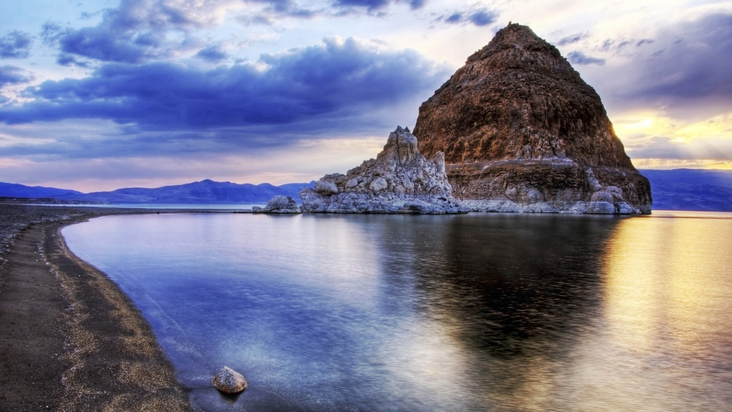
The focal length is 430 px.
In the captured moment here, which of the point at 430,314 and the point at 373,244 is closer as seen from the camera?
the point at 430,314

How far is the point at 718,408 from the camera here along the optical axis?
6.62 m

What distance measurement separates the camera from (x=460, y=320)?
36.4 ft

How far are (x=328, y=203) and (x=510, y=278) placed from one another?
64.2 meters

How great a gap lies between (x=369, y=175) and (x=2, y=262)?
63.9 metres

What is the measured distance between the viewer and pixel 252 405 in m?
6.02

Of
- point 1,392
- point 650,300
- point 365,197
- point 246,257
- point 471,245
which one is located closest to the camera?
point 1,392

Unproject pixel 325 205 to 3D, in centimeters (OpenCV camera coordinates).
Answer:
(-753, -13, 7938)

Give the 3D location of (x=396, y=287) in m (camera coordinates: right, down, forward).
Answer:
(1.11, 2.91, 15.32)

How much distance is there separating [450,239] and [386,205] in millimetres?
44346

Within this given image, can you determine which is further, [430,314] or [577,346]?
[430,314]

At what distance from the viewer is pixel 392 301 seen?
1317 centimetres

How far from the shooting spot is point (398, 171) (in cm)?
7812

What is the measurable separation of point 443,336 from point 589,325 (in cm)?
416

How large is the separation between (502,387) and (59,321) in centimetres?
885

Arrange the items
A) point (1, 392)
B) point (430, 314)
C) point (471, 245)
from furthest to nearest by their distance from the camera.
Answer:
point (471, 245)
point (430, 314)
point (1, 392)

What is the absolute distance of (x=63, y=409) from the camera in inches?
211

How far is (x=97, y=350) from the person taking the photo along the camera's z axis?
7461 millimetres

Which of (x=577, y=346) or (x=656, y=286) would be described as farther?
(x=656, y=286)

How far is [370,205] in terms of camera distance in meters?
76.0

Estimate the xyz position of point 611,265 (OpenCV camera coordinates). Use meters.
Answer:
(12.02, 2.92, 20.86)

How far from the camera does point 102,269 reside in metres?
17.2

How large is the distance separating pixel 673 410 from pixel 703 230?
2131 inches
